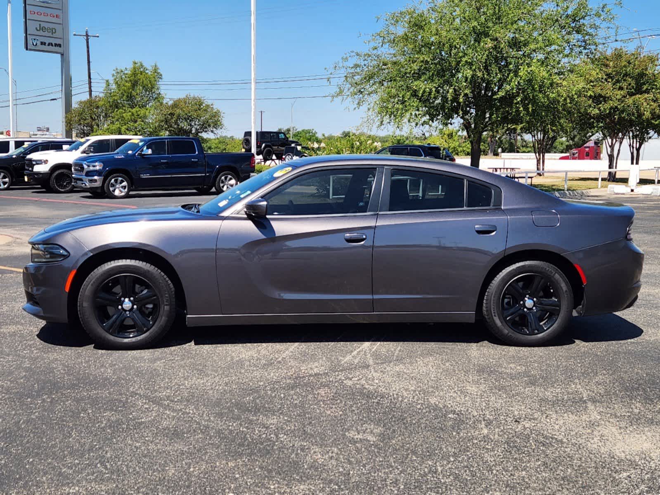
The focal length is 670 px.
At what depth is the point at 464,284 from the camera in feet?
17.2

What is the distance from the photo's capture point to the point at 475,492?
310 cm

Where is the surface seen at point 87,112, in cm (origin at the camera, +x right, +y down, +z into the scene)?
(-1863, -1036, 5125)

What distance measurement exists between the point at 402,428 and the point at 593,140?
83.0 m

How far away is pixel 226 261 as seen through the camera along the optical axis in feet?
16.6

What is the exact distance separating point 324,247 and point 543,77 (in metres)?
19.1

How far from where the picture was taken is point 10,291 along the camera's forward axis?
730 cm

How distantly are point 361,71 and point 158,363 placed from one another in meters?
22.2

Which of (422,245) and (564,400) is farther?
(422,245)

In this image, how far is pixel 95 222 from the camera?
5227 millimetres

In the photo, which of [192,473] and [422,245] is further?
[422,245]

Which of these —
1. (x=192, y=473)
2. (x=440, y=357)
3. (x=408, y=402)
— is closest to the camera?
(x=192, y=473)

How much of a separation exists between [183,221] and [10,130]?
55309mm

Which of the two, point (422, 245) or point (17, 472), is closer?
point (17, 472)

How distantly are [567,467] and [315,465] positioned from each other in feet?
4.16

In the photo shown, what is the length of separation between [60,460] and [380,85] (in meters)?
23.0

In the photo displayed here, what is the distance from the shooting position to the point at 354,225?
515 centimetres

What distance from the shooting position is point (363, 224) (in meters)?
5.16

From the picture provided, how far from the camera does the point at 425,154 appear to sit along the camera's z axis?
2761 centimetres

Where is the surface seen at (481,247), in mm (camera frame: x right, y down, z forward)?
(1180, 2, 5207)

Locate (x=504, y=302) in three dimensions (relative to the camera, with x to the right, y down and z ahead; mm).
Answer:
(1394, 438, 5332)

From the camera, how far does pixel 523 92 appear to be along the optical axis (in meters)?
23.2

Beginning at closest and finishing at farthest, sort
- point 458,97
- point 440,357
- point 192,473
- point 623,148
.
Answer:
point 192,473 → point 440,357 → point 458,97 → point 623,148
